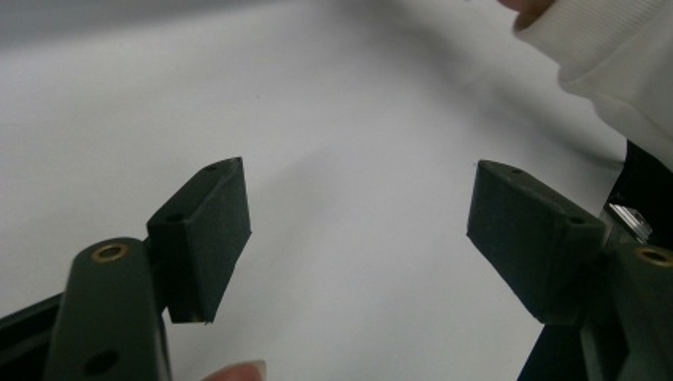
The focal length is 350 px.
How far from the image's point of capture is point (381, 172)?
0.667 feet

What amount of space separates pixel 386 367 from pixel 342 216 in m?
0.072

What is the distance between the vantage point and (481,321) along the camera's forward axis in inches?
7.24

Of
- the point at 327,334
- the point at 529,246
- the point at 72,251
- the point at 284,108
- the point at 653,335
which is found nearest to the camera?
the point at 653,335

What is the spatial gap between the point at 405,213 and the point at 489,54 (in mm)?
226

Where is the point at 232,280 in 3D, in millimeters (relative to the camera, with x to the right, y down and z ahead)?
(-43, 37, 141)

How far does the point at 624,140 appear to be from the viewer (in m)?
0.378

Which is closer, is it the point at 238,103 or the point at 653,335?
the point at 653,335

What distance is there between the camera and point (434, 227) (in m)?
0.200

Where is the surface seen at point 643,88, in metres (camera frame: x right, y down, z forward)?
(0.198, -0.066, 0.220)

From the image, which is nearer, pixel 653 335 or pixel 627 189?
pixel 653 335

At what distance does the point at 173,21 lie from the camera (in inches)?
7.47

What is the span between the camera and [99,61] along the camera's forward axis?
161 millimetres

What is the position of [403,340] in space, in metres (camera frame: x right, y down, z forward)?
(0.031, 0.070, 0.160)

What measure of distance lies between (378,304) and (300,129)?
101 mm

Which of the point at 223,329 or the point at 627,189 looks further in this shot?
the point at 627,189

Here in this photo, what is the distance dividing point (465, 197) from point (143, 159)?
0.185 m

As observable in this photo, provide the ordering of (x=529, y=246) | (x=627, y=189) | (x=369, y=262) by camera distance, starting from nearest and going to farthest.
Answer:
(x=529, y=246) → (x=369, y=262) → (x=627, y=189)

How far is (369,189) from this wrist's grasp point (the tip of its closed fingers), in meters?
0.086

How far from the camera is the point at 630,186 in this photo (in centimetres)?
31.8

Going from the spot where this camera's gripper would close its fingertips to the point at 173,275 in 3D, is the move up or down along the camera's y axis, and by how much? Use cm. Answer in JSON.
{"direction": "down", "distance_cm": 2.3}

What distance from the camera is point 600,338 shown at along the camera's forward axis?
6.9cm

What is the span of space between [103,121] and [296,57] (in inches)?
4.54

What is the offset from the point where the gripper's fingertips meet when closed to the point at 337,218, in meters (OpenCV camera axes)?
(-0.004, 0.019, 0.068)

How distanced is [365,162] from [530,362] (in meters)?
0.141

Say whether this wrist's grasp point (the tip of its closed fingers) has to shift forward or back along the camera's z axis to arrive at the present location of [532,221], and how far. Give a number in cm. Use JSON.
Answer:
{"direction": "back", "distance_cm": 2.5}

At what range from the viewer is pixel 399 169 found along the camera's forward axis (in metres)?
0.210
